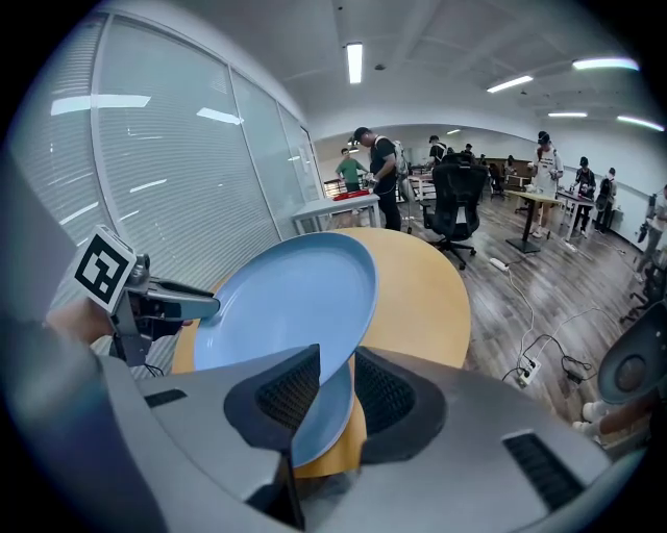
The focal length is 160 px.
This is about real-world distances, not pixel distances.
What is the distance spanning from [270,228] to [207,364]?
135.4 centimetres

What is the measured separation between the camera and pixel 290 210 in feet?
5.802

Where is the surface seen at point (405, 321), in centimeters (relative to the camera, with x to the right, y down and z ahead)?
(15.0, 11.1, 30.3)

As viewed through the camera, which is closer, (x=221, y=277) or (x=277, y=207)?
(x=221, y=277)

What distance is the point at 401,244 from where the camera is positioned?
0.588 meters

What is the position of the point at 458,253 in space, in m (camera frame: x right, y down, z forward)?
(1.430, -0.172, 1.543)

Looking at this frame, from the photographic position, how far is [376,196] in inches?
65.16

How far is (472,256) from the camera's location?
1579 mm

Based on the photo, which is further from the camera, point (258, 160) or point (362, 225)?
point (362, 225)

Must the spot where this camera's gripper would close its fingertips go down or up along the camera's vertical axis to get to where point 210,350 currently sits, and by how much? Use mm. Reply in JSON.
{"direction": "down", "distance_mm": 49}

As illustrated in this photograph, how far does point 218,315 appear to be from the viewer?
0.171 metres

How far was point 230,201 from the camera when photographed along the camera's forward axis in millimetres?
883

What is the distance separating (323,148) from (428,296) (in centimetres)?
537.3

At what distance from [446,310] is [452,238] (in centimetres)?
148.5

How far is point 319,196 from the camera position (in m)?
3.502

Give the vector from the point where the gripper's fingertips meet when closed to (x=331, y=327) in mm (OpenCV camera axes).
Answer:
(5, 1, 32)

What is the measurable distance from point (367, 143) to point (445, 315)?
211.6cm

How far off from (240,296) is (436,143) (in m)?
4.087

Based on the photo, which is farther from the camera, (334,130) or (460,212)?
(334,130)

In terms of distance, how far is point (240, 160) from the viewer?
0.960 meters

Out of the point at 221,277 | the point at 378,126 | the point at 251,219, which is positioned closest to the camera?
the point at 221,277

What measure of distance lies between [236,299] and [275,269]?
0.219ft

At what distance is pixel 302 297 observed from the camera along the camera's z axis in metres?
0.165

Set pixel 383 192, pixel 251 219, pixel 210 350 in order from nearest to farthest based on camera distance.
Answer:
pixel 210 350
pixel 251 219
pixel 383 192

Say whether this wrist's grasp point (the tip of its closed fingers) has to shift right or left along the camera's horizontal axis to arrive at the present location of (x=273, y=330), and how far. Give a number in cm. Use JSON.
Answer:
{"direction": "left", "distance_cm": 5.7}

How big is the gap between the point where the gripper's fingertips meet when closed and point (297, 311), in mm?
60

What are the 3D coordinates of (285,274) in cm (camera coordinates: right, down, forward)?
(-6.2, 0.8, 19.4)
